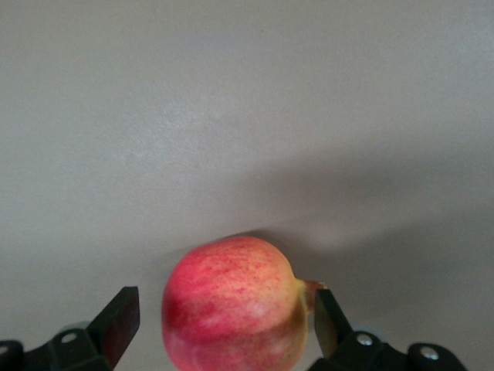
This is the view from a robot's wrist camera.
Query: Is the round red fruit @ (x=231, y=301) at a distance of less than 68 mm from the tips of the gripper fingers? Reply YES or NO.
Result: YES
